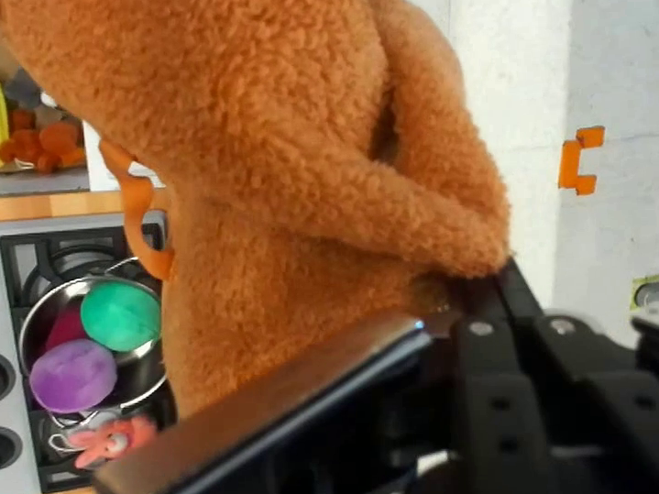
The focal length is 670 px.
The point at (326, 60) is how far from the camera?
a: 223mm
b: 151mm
b
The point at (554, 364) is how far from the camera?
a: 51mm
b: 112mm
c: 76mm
b
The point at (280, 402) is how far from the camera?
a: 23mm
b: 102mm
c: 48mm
b
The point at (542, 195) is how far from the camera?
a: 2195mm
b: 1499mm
b
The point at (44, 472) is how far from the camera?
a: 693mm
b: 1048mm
a
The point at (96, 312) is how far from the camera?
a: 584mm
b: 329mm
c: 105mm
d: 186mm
a
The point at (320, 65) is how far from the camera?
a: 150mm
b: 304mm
a
